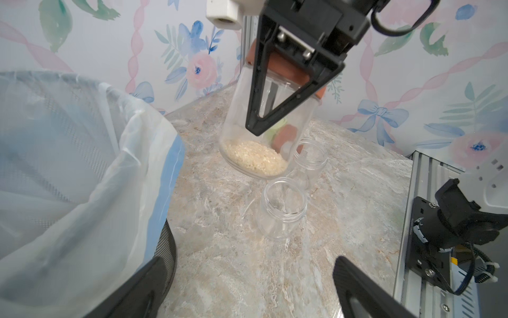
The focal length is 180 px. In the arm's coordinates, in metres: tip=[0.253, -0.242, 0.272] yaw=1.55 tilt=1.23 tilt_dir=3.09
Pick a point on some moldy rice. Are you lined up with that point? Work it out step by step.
Moldy rice: pixel (255, 159)
Going straight down, the gripper lands at: (238, 315)
Error right in the image ≈ 0.007 m
Error up in the image ≈ 0.099 m
Image right, in the arm's axes = (cos(yaw), sin(yaw)) = (cos(1.55), sin(1.55)) = (0.021, 1.000)
Image up, in the arm's axes = (-sin(yaw), cos(yaw)) = (-1.000, 0.021)
Move = error right * image right + error up * image up = 0.007 * (0.021, 1.000) + 0.099 * (-1.000, 0.021) = (-0.099, 0.009) m
Target = tip + move = (0.253, -0.242) + (-0.099, 0.009) = (0.154, -0.233) m
Distance to move = sqrt((-0.099)^2 + 0.009^2) = 0.099 m
Lined up (within 0.02 m)? 0.099 >= 0.02, so no
